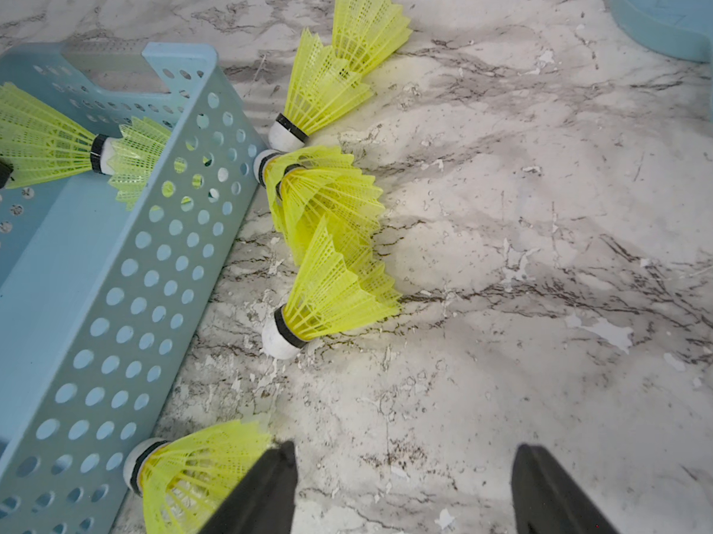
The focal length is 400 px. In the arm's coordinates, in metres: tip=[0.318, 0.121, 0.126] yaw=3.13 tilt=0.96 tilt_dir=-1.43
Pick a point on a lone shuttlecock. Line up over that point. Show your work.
Lone shuttlecock: at (196, 479)
Going straight down, the gripper lands at: (442, 472)
Error right in the picture ≈ -0.114 m
Error up in the picture ≈ -0.004 m
Picture right, in the arm's axes = (cos(yaw), sin(yaw)) = (cos(3.13), sin(3.13)) = (-1.000, 0.012)
Picture up, in the arm's axes = (-sin(yaw), cos(yaw)) = (-0.012, -1.000)
Move = error right * picture right + error up * picture up = -0.114 * (-1.000, 0.012) + (-0.004) * (-0.012, -1.000) = (0.114, 0.003) m
Target = tip + move = (0.318, 0.121) + (0.114, 0.003) = (0.432, 0.124) m
Distance to move = sqrt(0.114^2 + 0.003^2) = 0.114 m
Lined up before the move (within 0.02 m)? 0.114 >= 0.02, so no
